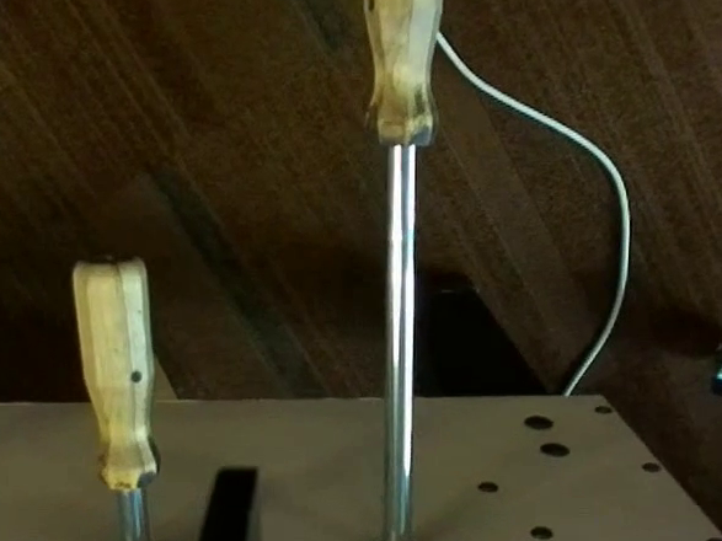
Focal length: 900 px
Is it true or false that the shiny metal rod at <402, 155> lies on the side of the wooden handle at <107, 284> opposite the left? True
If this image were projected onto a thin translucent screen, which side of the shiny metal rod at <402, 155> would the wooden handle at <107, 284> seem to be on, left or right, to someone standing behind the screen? Right
